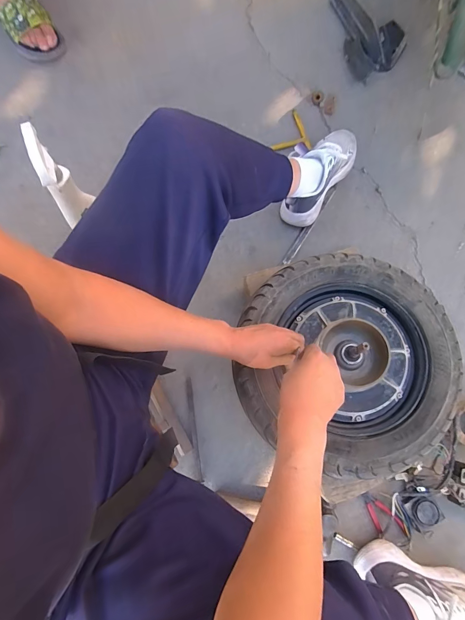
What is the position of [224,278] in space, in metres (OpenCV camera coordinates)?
(-0.016, -0.067, 0.753)

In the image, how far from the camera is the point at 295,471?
0.296 m

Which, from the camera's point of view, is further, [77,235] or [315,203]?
[315,203]

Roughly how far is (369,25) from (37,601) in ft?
4.080

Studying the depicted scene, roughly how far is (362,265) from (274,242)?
252mm

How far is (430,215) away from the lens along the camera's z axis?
0.809 meters

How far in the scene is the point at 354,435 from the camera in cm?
50.4

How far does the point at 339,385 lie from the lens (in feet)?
1.249

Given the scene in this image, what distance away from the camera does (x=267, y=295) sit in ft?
1.874

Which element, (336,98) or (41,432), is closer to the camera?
(41,432)

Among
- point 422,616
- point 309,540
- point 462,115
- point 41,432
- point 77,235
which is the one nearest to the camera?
point 41,432

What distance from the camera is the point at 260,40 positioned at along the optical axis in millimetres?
968

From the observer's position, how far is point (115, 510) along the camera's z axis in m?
0.355

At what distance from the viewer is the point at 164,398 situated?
67.4cm

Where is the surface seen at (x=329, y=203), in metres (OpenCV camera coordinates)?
(0.240, -0.254, 0.797)

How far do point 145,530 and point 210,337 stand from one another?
246 millimetres

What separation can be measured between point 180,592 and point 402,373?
44.8cm

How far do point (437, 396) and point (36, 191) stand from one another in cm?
92.9

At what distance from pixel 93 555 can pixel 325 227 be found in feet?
2.477

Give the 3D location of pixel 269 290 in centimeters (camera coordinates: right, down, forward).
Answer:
(6.9, -3.2, 57.7)

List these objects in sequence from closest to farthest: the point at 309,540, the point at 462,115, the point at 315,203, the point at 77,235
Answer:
the point at 309,540 < the point at 77,235 < the point at 315,203 < the point at 462,115

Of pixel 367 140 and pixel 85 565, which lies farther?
pixel 367 140

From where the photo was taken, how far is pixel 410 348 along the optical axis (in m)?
0.547
